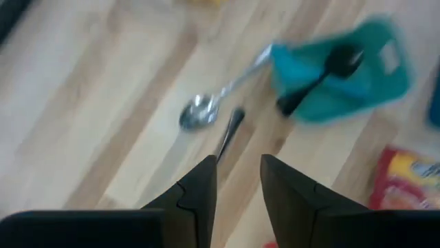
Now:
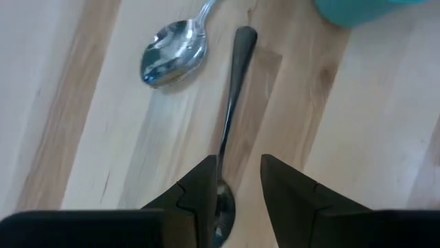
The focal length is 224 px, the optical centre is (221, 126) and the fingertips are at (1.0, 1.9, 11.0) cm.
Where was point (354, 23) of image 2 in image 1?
[299, 121]
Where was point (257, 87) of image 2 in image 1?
[239, 141]
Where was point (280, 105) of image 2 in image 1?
[250, 154]
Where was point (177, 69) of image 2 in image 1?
[198, 122]
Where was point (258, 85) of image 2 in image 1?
[240, 140]
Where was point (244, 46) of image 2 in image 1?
[237, 118]
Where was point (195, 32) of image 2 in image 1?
[214, 103]
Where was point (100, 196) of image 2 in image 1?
[132, 189]
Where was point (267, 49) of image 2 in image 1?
[248, 123]
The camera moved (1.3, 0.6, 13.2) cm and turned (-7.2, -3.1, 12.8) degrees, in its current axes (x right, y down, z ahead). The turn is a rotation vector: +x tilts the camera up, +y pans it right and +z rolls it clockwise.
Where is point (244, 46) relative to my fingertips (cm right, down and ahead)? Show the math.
In image 1: (237, 118)
Lens distortion: small
With the camera's turn undone = (237, 118) rotated by (7.2, 3.1, -12.8) degrees = (244, 85)
Disparity in y = 85 - 46 = 39 px
Pixels from centre = 85 - 126 = -41 px
Depth = (focal length · move down - pixels from centre · move ahead) / disparity = (224 · 0.6 - (-41) · 13.2) / 39 = (134.4 - (-541.2)) / 39 = 675.6 / 39 = 17.3 cm
Right of the camera = (x - centre x) · depth / focal length = (244 - 221) · 17.3 / 224 = 1.8 cm
Down from the camera = (y - centre y) · depth / focal length = (46 - 126) · 17.3 / 224 = -6.2 cm
From the fingertips = (right, down, depth) - fingertips = (1.8, -6.2, 17.3) - (1.0, 1.9, 11.0) = (0.8, -8.1, 6.3) cm
Would closing now pinch that exact spot? no
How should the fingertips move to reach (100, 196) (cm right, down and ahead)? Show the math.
In image 1: (132, 189)
Lens distortion: small
With the camera's turn undone = (132, 189) rotated by (7.2, 3.1, -12.8) degrees = (160, 175)
Disparity in x = 160 - 100 = 60 px
Pixels from centre = 160 - 221 = -61 px
Depth = (focal length · move right - pixels from centre · move ahead) / disparity = (224 · 1.3 - (-61) · 13.2) / 60 = (291.2 - (-805.2)) / 60 = 1096.4 / 60 = 18.3 cm
Right of the camera = (x - centre x) · depth / focal length = (100 - 221) · 18.3 / 224 = -9.9 cm
Down from the camera = (y - centre y) · depth / focal length = (196 - 126) · 18.3 / 224 = 5.7 cm
From the fingertips = (right, down, depth) - fingertips = (-9.9, 5.7, 18.3) - (1.0, 1.9, 11.0) = (-10.9, 3.8, 7.3) cm
Would closing now pinch that exact spot? no
